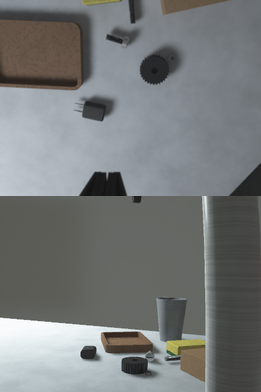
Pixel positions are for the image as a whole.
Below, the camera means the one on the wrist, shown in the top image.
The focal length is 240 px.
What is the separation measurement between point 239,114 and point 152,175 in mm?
192

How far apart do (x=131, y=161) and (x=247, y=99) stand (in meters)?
0.231

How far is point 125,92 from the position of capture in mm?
411

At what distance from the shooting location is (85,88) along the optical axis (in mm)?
412

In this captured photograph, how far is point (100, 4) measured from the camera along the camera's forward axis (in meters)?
0.365

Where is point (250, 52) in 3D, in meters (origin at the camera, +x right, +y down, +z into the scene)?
(0.189, -0.073, 0.382)

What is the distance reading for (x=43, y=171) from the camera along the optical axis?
467 millimetres

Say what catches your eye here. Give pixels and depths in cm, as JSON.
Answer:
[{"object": "gear", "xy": [155, 74], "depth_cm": 38.1}, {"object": "tray", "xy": [41, 55], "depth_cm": 39.4}, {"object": "plug", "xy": [92, 110], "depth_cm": 40.4}, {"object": "bolt", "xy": [118, 40], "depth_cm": 37.2}]

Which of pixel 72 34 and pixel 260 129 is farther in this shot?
pixel 260 129

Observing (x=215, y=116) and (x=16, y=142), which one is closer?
(x=215, y=116)

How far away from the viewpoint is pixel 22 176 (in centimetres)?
47.2

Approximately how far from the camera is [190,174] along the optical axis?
17.93 inches

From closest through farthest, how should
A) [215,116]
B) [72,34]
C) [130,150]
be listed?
[72,34] → [215,116] → [130,150]

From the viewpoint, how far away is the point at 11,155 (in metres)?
0.459

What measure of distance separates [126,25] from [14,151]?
0.311 m

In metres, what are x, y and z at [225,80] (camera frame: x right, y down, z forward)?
(0.156, -0.029, 0.398)

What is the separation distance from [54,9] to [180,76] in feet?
0.740

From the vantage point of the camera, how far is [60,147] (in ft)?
1.472
